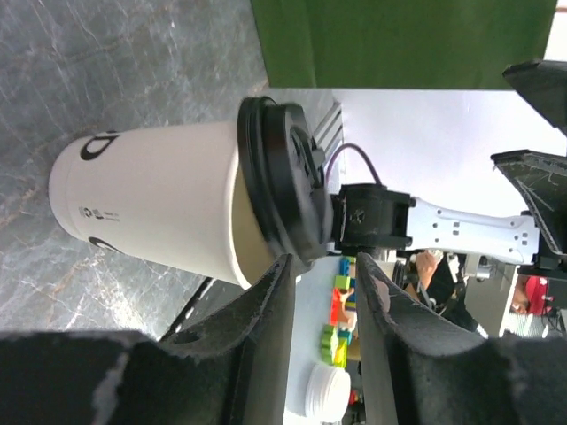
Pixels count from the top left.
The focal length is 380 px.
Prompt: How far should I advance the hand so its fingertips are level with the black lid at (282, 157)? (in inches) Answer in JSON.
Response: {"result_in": 1.4}

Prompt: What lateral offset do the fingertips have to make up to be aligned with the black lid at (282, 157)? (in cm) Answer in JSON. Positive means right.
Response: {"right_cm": -1.6}

